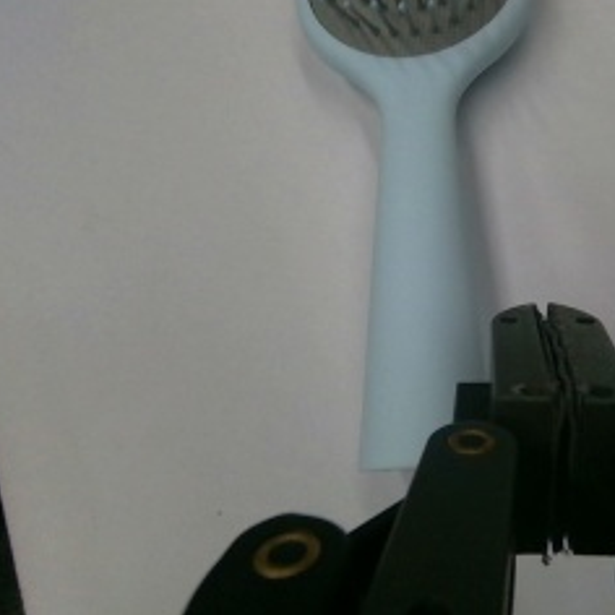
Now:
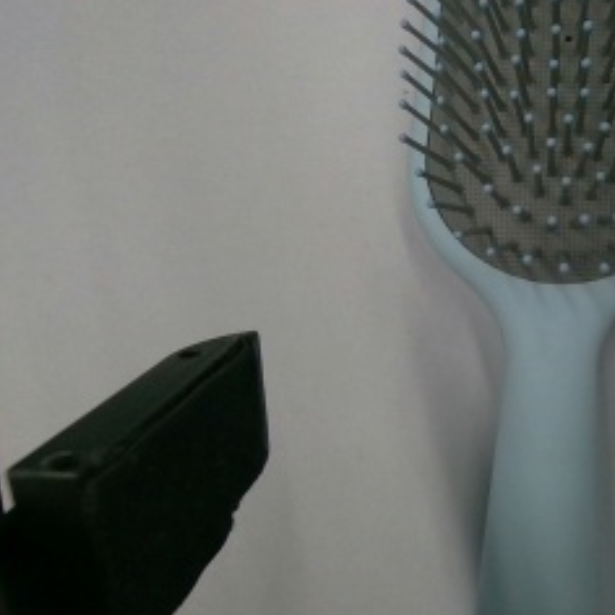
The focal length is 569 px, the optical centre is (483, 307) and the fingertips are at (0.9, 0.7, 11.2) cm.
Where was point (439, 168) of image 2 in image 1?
out of view
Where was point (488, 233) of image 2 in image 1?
[356, 24]
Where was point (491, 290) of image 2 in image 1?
[363, 72]
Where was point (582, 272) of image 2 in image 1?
[432, 45]
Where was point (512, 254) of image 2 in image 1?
[376, 39]
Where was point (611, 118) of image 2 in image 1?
out of view
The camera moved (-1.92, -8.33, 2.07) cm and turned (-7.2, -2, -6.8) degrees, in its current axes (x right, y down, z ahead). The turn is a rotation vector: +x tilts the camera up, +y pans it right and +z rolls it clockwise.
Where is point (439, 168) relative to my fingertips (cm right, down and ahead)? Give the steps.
Match in image 1: out of view, so can't triangulate
Estimated depth ~ 12.6 cm
Right of the camera = (x - centre x) * depth / focal length = (439 - 483) * 12.6 / 569 = -1.0 cm
Down from the camera = (y - centre y) * depth / focal length = (168 - 307) * 12.6 / 569 = -3.1 cm
From the fingertips = (right, down, depth) - fingertips = (-1.0, -3.1, 12.6) - (0.9, 0.7, 11.2) = (-1.9, -3.8, 1.4) cm
Between the fingers? no
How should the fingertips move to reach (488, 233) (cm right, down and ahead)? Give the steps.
Match in image 1: (356, 24)
Lens distortion: small
Corrected for the turn = (356, 24) rotated by (7.2, 2, 6.8) degrees = (409, -83)
Shift in y = -83 - 233 = -316 px
Pixels from centre = -83 - 307 = -390 px
Depth = (focal length * move down - pixels from centre * move ahead) / shift = (569 * (-8.33) - (-390) * 2.07) / (-316) = (-4739.77 - (-807.3)) / (-316) = -3932.47 / (-316) = 12.4 cm
Right of the camera = (x - centre x) * depth / focal length = (488 - 483) * 12.4 / 569 = 0.1 cm
Down from the camera = (y - centre y) * depth / focal length = (233 - 307) * 12.4 / 569 = -1.6 cm
From the fingertips = (right, down, depth) - fingertips = (0.1, -1.6, 12.4) - (0.9, 0.7, 11.2) = (-0.8, -2.3, 1.2) cm
Between the fingers? no
